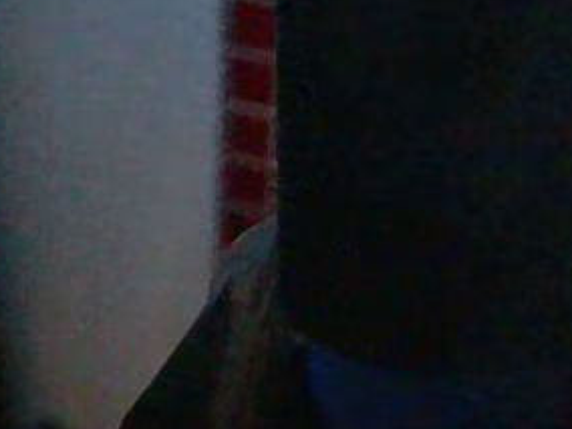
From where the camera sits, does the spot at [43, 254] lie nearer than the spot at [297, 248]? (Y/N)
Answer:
N
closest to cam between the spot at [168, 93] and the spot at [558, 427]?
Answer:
the spot at [558, 427]
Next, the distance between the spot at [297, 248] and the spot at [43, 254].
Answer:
89.6 cm
